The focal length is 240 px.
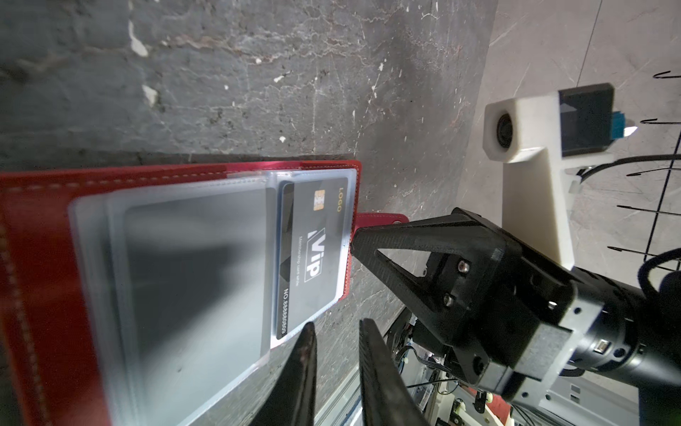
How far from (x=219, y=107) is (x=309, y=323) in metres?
0.086

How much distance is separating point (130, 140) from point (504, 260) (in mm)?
167

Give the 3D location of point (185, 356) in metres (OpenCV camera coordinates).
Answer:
(-0.060, 0.056, 0.093)

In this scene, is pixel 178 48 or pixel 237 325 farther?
pixel 237 325

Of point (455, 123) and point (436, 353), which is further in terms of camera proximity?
point (455, 123)

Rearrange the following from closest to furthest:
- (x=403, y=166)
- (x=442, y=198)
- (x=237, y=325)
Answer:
(x=237, y=325) < (x=403, y=166) < (x=442, y=198)

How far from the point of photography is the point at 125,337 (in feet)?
0.247

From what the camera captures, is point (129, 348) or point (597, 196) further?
point (597, 196)

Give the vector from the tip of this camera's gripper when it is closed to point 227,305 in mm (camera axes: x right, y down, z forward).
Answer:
(-48, -9, 9)

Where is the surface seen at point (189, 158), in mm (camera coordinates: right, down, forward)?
(-56, -15, 88)

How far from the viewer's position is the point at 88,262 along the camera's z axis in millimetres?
64

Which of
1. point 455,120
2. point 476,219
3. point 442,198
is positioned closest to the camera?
point 476,219

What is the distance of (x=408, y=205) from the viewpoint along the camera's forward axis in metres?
0.306

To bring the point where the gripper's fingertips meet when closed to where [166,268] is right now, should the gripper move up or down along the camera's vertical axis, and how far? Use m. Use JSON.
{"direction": "up", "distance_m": 0.030}

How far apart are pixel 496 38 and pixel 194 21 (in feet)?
2.372

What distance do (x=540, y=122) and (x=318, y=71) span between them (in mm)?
115

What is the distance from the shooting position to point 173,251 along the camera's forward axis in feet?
0.264

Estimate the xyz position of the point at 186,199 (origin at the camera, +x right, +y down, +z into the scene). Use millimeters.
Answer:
(-52, -1, 80)

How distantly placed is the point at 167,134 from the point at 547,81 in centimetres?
73.1

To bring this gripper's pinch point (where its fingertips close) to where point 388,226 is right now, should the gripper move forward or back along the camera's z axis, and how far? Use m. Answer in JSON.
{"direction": "forward", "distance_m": 0.059}

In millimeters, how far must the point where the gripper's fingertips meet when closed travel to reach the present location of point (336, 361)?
162

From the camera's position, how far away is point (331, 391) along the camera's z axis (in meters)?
0.233

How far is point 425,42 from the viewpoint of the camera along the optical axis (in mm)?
243

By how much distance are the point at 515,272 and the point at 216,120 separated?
161mm

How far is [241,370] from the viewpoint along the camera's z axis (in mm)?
118

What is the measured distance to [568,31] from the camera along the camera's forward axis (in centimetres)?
50.7

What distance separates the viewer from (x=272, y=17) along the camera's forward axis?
103 mm
